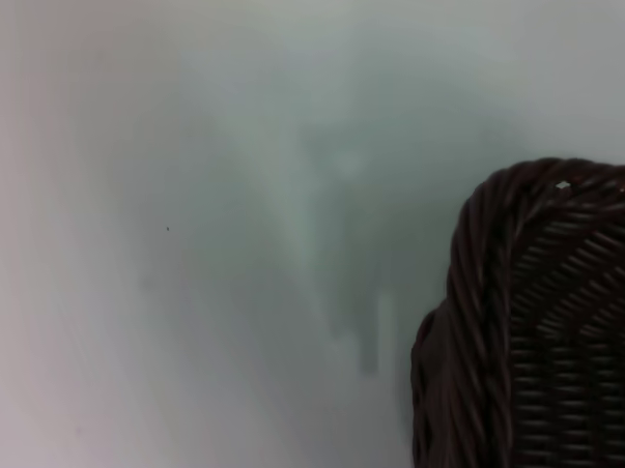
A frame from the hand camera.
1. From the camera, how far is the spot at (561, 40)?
~33.4 centimeters
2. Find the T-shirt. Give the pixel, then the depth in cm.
I don't see the T-shirt anywhere in the frame.
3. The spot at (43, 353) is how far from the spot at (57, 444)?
~3.3 centimeters
